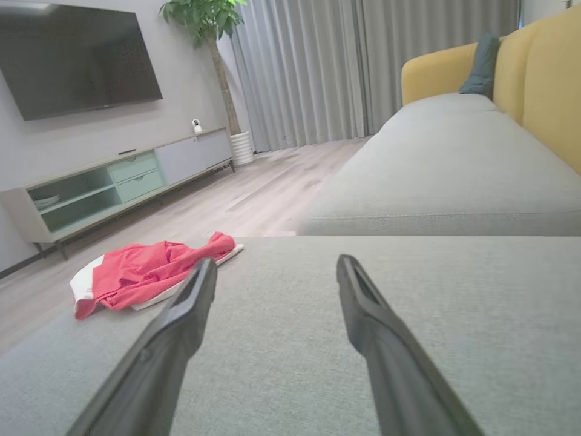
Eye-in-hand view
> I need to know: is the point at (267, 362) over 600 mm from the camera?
no
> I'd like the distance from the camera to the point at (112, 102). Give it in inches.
93.1 in
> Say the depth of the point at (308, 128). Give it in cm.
396.7 cm
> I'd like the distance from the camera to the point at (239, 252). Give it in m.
0.479 m
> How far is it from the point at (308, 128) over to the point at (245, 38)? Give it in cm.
135.6 cm
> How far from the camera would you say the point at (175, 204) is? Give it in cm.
252.7 cm
